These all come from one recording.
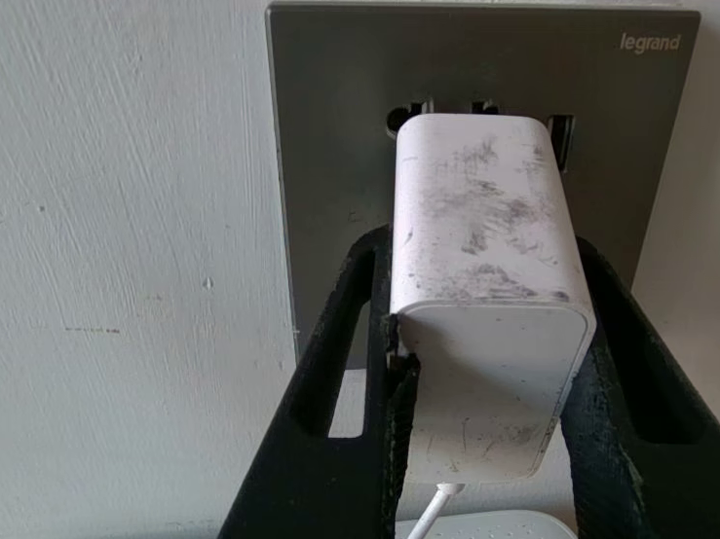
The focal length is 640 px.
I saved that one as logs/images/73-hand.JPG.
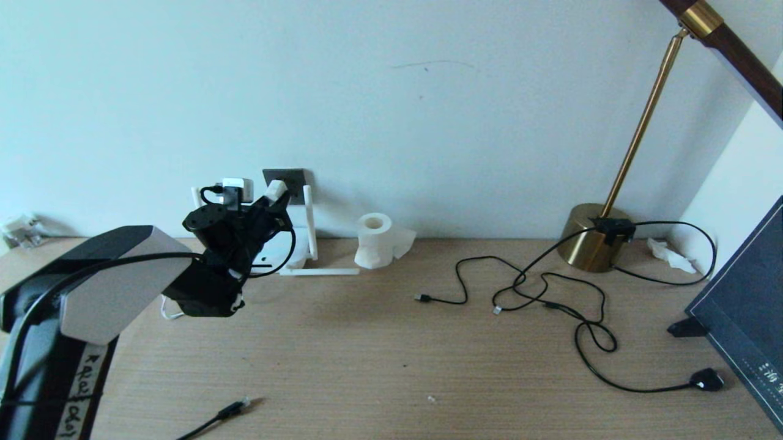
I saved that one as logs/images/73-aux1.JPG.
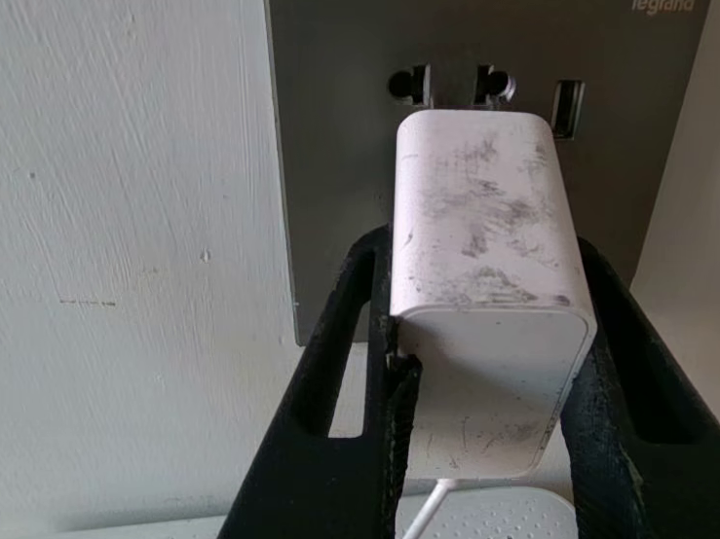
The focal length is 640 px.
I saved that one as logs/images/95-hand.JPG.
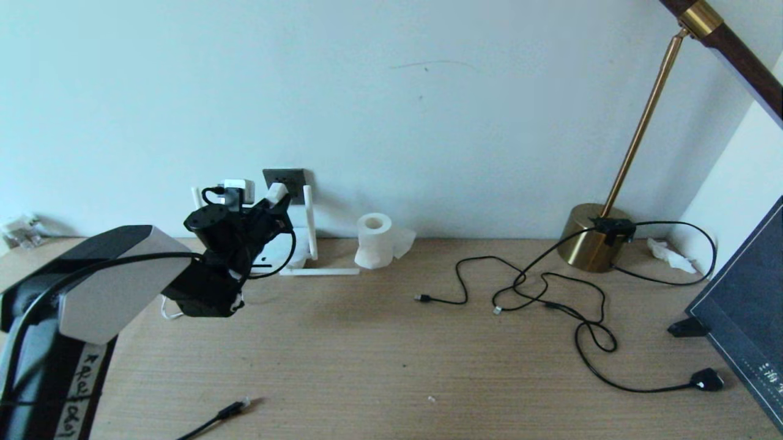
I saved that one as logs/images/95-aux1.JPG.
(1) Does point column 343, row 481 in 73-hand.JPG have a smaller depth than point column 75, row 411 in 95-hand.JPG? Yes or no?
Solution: yes
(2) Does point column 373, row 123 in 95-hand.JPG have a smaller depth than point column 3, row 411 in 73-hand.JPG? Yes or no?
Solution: yes
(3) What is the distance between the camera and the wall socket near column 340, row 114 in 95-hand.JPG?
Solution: roughly 13.3 centimeters
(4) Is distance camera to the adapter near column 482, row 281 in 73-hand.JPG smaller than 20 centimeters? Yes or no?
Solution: yes
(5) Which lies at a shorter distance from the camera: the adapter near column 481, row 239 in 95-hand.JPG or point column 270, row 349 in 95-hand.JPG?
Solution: the adapter near column 481, row 239 in 95-hand.JPG
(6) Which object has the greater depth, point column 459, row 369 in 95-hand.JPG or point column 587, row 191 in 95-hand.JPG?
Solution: point column 587, row 191 in 95-hand.JPG
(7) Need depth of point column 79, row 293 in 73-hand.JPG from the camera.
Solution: roughly 16.6 centimeters
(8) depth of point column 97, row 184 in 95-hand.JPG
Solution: roughly 15.1 centimeters
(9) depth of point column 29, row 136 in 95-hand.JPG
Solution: roughly 14.4 centimeters
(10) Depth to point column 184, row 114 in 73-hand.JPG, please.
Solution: roughly 14.3 centimeters
